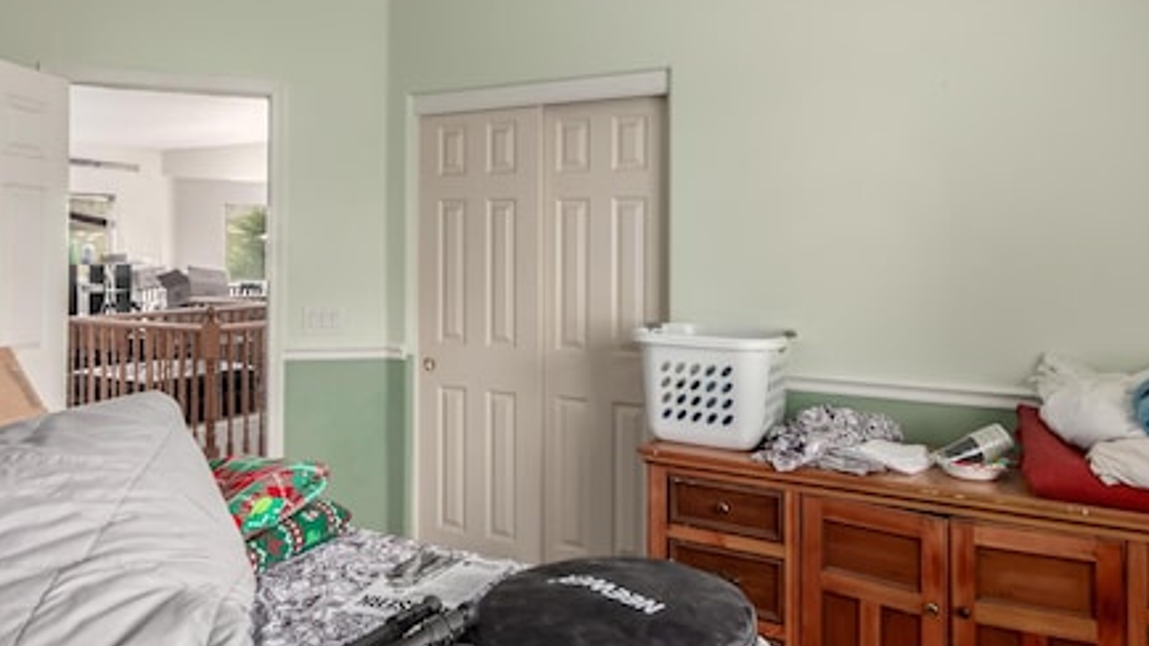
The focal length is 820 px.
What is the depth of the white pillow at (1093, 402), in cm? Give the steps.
Edges: (1030, 378), (1138, 378)
Physical span ≈ 27.3 cm
Span in pixels = 1138 - 1030 = 108 px
Distance from the camera = focal length · physical span / span in pixels = 820 · 27.3 / 108 = 207.3 cm
